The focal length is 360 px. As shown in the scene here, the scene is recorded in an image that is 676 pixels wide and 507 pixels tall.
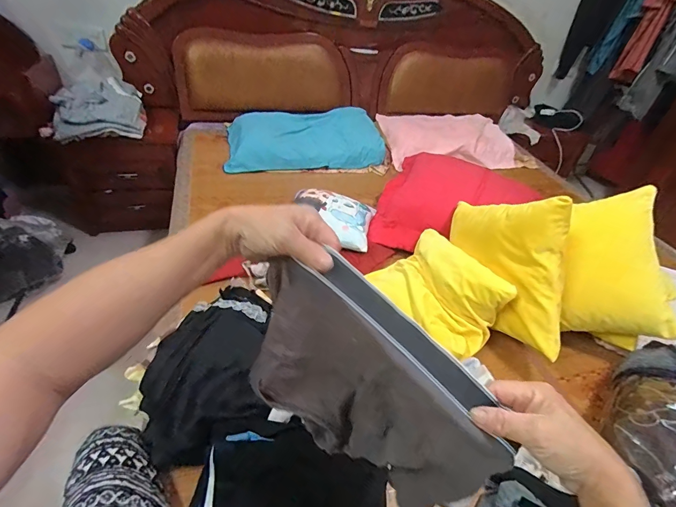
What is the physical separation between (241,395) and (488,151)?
5.132ft

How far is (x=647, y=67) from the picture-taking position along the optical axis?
1.73m

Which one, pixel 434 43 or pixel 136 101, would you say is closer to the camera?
pixel 136 101

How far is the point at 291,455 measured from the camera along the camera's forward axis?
0.63 metres

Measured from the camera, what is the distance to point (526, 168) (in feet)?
5.67

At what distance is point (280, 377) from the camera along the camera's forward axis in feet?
1.33

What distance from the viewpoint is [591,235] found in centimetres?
92.6

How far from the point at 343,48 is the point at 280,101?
0.39m

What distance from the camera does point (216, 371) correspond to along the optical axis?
0.67 meters

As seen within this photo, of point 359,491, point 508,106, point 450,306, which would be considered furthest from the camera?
point 508,106

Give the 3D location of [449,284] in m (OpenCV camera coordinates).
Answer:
(0.271, 0.076, 0.865)

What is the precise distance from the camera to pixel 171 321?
863 mm

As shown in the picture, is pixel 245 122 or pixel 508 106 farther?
pixel 508 106

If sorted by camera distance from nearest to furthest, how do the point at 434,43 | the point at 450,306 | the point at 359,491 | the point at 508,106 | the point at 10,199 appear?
the point at 359,491 < the point at 450,306 < the point at 10,199 < the point at 434,43 < the point at 508,106

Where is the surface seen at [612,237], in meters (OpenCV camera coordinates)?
(0.681, -0.041, 0.881)

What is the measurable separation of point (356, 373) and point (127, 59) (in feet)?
5.87

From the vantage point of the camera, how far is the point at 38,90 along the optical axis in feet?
4.58

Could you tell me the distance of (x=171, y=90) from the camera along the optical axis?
168.5 cm

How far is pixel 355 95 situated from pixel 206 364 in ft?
5.07

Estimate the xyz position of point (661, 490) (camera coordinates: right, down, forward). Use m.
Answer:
(0.492, 0.360, 0.539)

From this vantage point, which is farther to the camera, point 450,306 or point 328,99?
point 328,99

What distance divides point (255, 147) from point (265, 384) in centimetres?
124.5

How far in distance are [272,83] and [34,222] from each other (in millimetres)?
1136
